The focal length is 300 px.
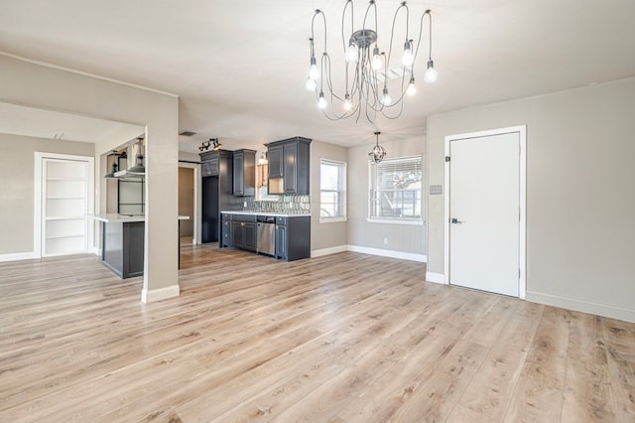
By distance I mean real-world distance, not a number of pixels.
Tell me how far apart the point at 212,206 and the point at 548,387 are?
814 centimetres

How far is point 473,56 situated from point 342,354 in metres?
2.83

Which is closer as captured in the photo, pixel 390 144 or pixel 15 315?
pixel 15 315

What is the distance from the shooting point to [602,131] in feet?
10.8

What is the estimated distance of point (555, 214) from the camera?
356 cm

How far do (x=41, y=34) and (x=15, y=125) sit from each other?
4.14 m

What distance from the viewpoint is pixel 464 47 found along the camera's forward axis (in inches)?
100

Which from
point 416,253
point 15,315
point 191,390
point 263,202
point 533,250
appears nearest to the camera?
point 191,390

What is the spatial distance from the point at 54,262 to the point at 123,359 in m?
4.86

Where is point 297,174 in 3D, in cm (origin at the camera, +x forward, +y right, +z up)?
(625, -42, 78)

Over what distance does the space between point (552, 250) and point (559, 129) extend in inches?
56.3

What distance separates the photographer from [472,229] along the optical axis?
4176 millimetres

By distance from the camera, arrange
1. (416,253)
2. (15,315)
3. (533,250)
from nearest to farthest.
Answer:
1. (15,315)
2. (533,250)
3. (416,253)

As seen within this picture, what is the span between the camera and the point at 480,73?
10.1 ft

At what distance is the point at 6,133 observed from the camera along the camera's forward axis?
5.76m

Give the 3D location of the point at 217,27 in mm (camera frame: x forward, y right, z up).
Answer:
(2297, -763, 1408)

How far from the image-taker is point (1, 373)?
2.09 m

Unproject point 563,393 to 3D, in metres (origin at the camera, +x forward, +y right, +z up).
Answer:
(1.94, 1.58, -1.17)

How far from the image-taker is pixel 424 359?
2.32 meters

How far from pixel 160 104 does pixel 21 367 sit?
9.21 feet

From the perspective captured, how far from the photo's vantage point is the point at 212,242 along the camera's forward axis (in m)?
8.55

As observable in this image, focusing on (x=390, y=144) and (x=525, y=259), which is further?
(x=390, y=144)

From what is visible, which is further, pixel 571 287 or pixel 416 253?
pixel 416 253
